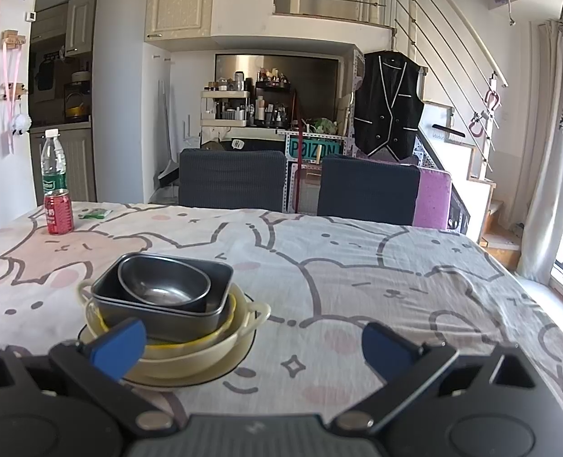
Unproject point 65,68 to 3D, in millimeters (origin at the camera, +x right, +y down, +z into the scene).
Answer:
(-1850, -1452, 2269)

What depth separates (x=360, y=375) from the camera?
34.8cm

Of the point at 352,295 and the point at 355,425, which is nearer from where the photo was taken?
the point at 355,425

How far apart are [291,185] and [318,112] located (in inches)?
26.87

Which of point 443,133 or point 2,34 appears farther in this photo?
point 443,133

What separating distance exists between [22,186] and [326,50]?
2.108m

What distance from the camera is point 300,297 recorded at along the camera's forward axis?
1.627ft

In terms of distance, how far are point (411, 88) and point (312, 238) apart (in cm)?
175.2

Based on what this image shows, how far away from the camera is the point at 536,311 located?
0.473 metres

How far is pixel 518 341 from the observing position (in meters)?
0.399

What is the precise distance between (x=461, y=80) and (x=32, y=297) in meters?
2.559

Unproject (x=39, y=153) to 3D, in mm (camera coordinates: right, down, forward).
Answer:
(-2013, -668, 2261)

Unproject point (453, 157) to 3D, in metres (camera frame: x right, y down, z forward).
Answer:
(1.236, -0.516, 2.161)

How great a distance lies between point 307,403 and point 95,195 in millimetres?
2618

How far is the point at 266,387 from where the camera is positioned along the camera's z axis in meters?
0.323

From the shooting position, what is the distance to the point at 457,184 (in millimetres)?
2222

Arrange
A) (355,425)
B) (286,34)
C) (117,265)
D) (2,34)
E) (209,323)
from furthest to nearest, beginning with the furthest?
(286,34) > (2,34) > (117,265) > (209,323) > (355,425)

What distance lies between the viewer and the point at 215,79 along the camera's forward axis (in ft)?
8.138

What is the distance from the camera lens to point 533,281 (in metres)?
2.213

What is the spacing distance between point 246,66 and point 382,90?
1.082 meters

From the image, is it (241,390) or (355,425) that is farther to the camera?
(241,390)

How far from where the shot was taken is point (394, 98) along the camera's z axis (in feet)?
6.537

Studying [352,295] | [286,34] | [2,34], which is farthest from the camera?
[286,34]
